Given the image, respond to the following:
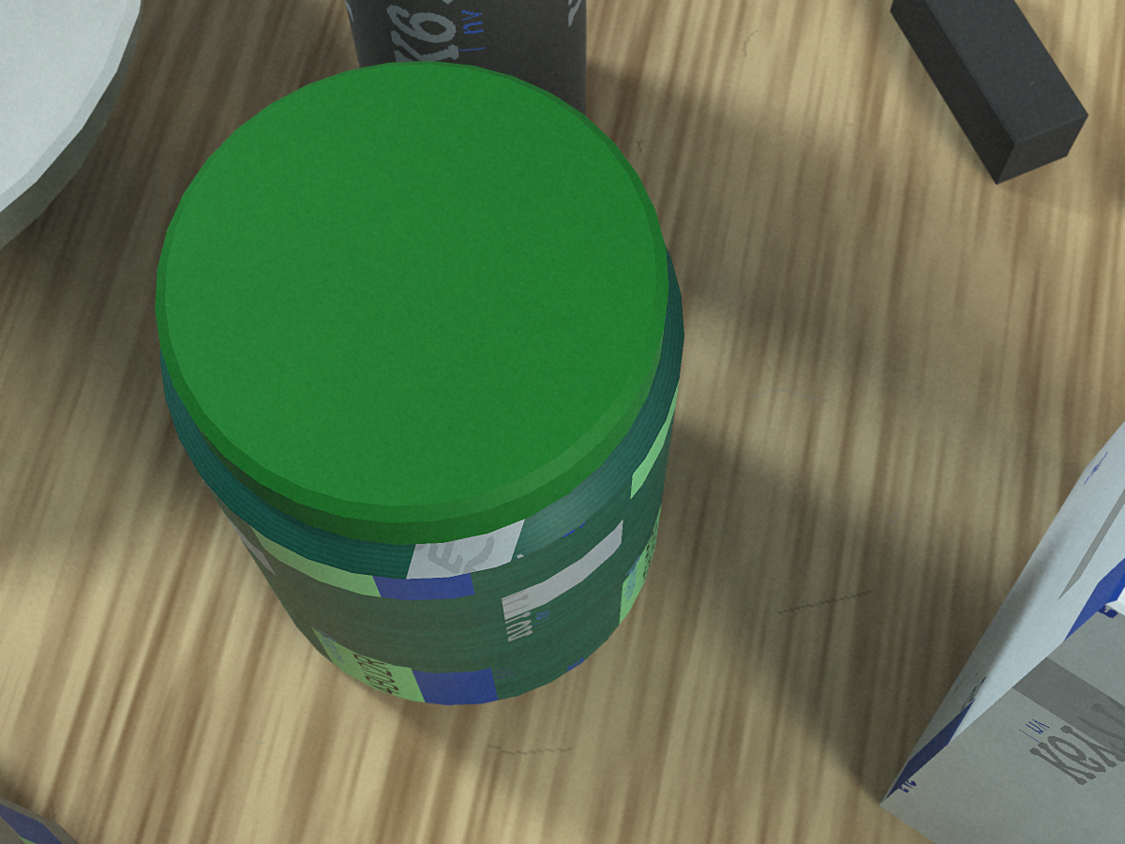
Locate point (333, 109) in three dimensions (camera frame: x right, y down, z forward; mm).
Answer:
(-38, -52, 271)

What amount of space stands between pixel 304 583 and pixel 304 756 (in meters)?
0.084

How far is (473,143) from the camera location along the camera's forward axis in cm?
26.8

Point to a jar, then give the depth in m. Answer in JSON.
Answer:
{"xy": [428, 371], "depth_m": 0.253}

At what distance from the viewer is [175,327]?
25.7cm

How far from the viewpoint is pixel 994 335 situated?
1.278 feet

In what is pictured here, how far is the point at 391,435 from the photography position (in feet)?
0.819

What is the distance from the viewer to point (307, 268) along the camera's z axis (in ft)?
0.854

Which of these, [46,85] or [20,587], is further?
[46,85]

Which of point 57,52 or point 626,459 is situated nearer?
point 626,459

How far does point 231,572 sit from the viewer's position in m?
0.370

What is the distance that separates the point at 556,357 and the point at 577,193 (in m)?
0.029

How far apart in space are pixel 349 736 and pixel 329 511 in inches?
4.81

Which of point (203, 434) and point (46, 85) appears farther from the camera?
point (46, 85)

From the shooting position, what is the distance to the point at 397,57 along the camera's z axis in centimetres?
34.6

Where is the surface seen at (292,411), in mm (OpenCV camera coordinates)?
(-41, -2, 251)

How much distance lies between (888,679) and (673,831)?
0.058 meters

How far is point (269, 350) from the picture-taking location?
255 millimetres
